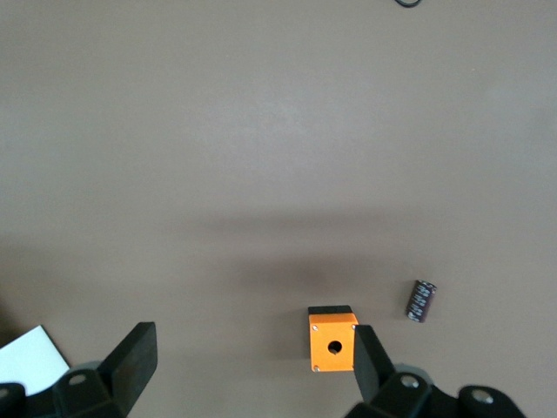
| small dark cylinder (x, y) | 422,300 |
